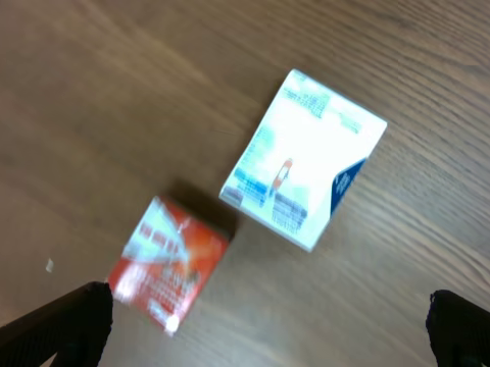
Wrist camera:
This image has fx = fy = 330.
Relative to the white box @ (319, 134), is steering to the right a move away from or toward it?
Toward
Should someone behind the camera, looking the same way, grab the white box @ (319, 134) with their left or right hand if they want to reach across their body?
Left
